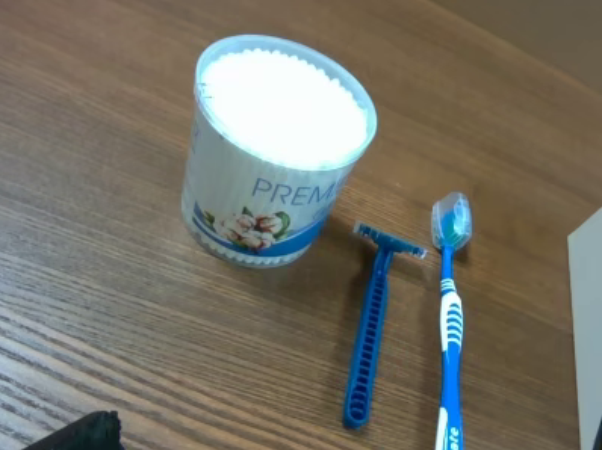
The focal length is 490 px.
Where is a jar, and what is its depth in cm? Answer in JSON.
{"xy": [273, 150], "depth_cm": 19.7}
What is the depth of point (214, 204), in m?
0.223
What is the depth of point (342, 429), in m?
0.222
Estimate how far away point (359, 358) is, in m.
0.237
